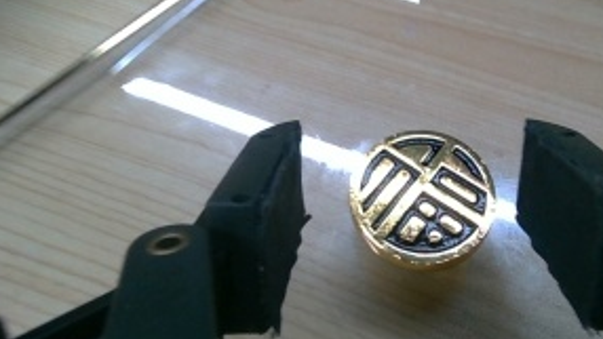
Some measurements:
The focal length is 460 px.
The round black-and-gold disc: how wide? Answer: 1.2 inches
